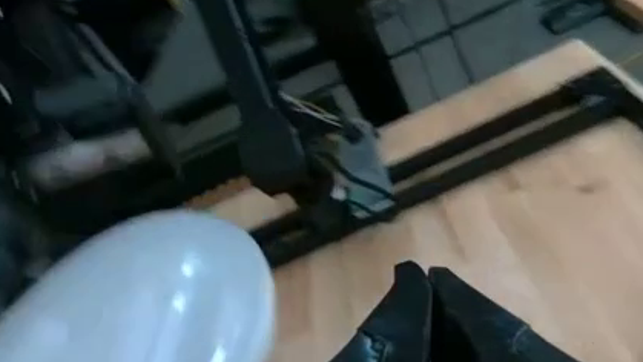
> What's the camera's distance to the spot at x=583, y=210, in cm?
46.5cm
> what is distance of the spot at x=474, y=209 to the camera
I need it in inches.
21.2in
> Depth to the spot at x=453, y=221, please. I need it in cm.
54.0cm
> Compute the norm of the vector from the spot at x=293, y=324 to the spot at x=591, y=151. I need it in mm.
378mm
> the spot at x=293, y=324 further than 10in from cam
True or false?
true
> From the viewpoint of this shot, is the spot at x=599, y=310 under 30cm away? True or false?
false
